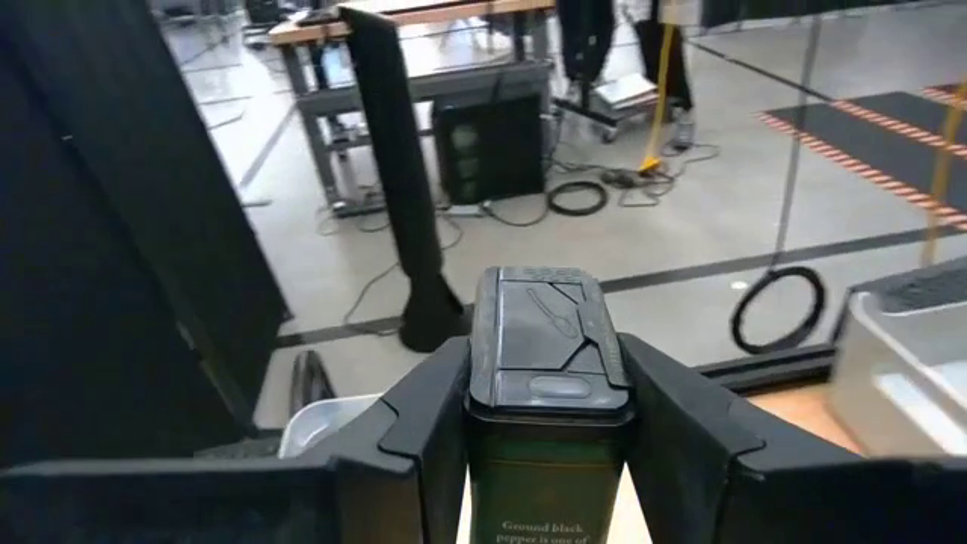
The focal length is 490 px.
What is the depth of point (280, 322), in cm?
173.9
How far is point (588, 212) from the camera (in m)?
2.224
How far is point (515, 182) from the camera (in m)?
2.394
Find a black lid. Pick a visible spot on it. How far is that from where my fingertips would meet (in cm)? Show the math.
Where the fingertips would meet: pixel (532, 362), depth: about 11.0 cm
Black lid: pixel (546, 352), depth: about 9.8 cm
Forward = object depth - fingertip depth = 9.8 - 11.0 = -1.2 cm
Right of the fingertips: about 0.2 cm
Down from the fingertips: about -0.4 cm
Straight-line distance = sqrt(forward^2 + right^2 + down^2) = sqrt((-1.2)^2 + 0.2^2 + (-0.4)^2) = 1.3 cm
